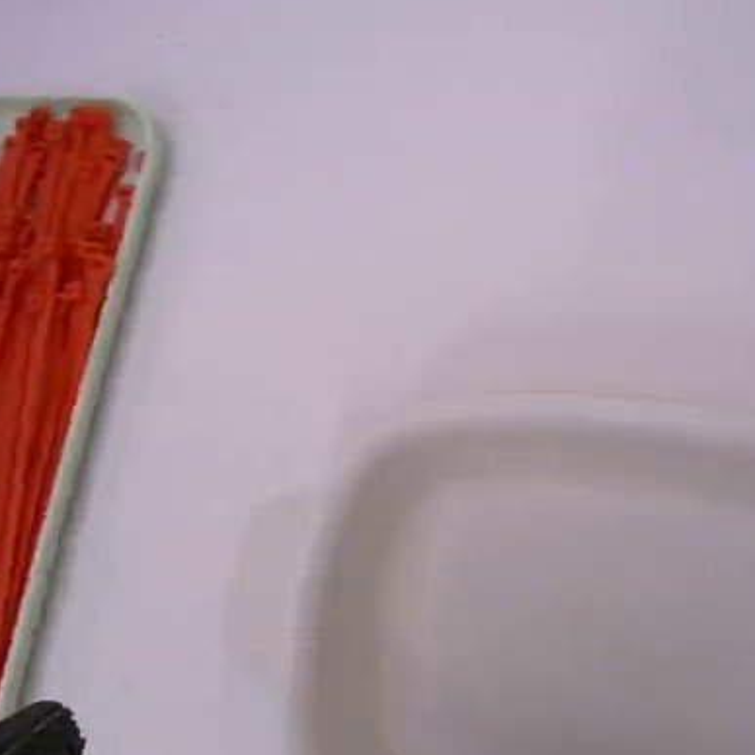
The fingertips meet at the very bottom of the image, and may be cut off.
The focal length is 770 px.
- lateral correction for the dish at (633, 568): Right
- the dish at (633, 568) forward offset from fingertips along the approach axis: 146 mm
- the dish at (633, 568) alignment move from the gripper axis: Right: 64 mm; down: 72 mm
